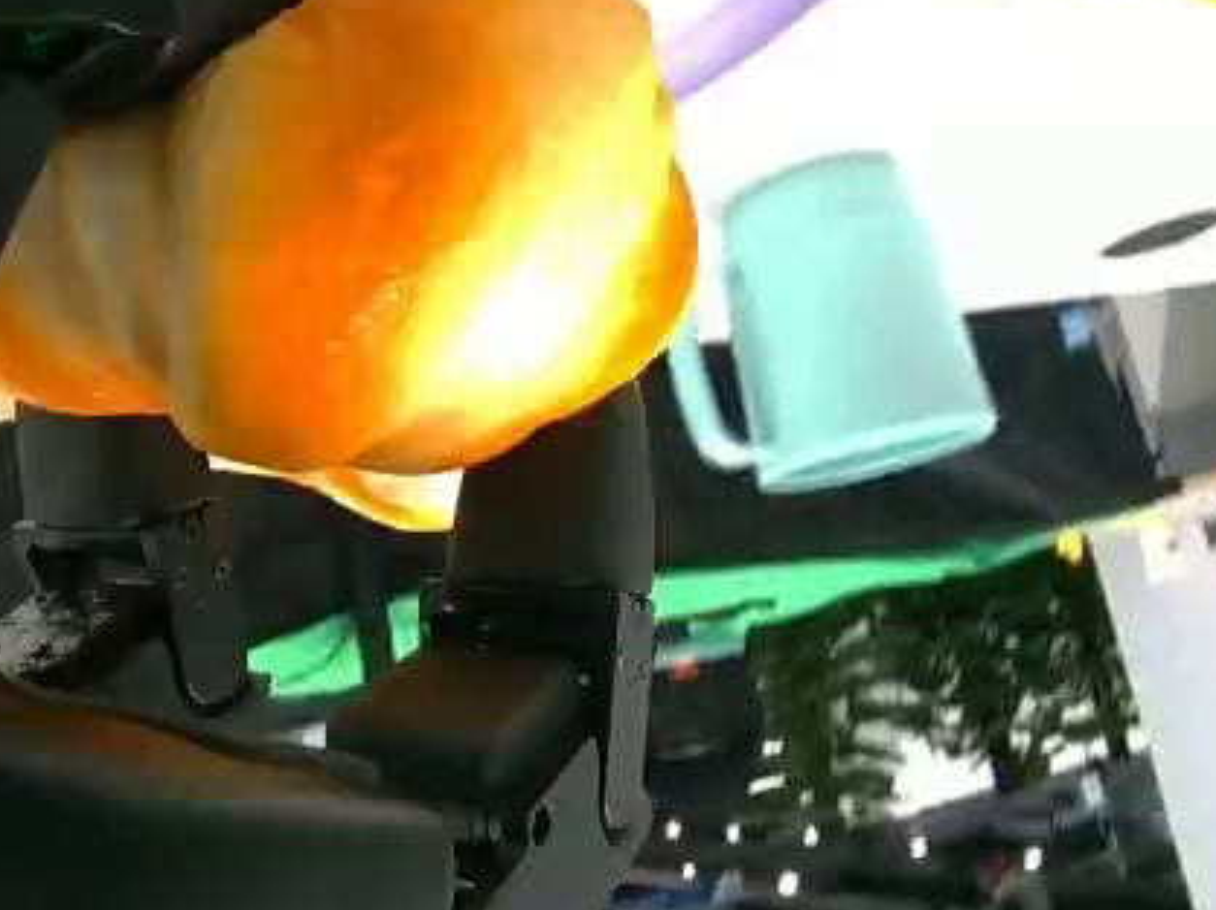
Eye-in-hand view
Let me know whether the mug exceeds 0.049 metres in width.

yes

